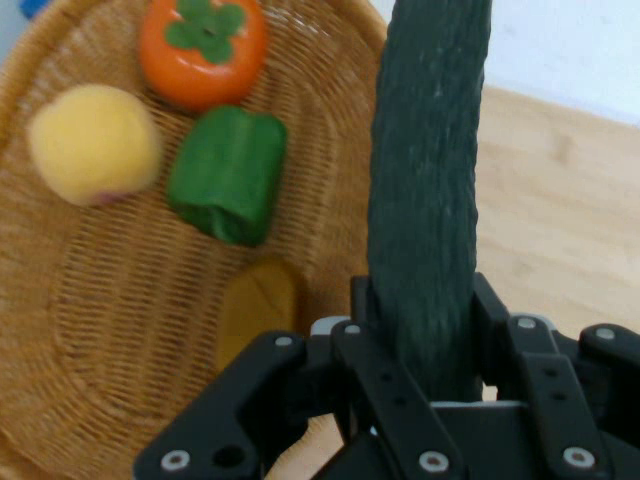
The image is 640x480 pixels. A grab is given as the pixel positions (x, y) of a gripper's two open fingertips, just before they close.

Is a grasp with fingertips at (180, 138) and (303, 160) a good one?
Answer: Yes

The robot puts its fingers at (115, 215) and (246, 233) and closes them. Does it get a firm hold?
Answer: No

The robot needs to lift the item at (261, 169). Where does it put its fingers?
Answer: [[167, 169], [293, 197]]

